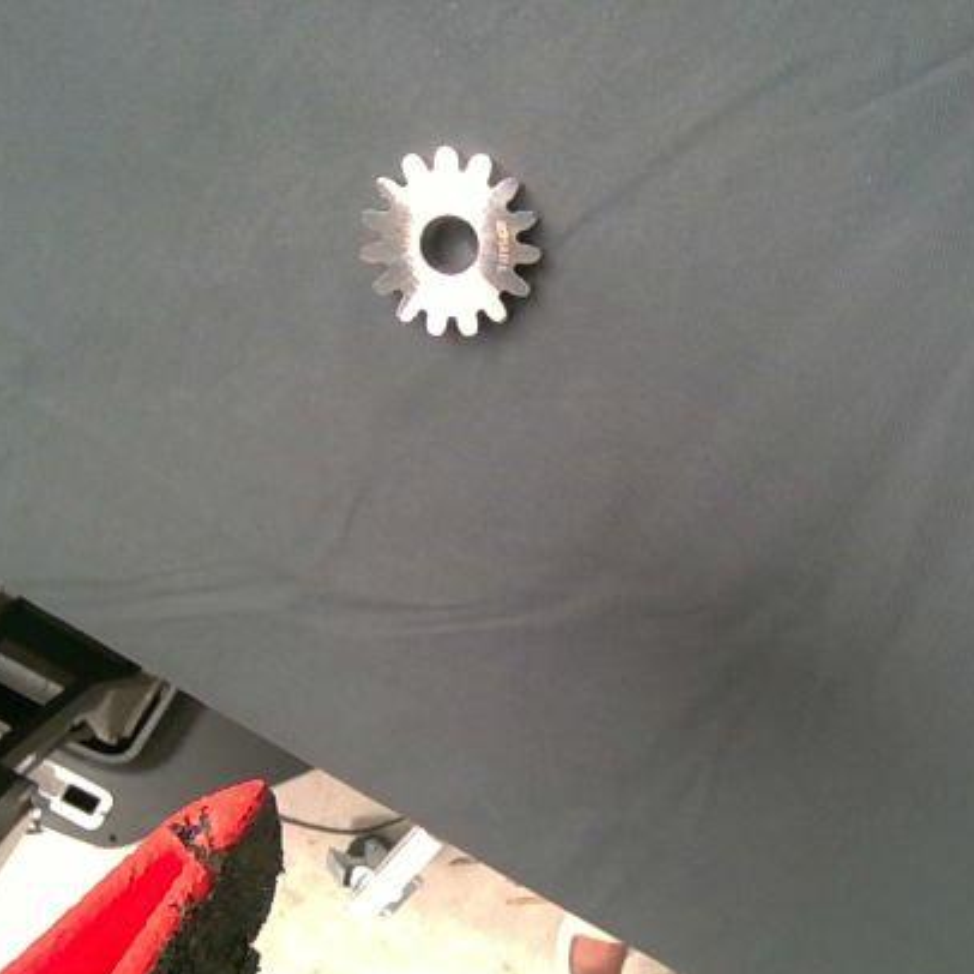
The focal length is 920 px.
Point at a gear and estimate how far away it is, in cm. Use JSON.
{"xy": [437, 193], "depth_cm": 26.7}
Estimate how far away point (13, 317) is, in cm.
28.8
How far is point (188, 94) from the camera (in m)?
0.26
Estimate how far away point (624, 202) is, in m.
0.27
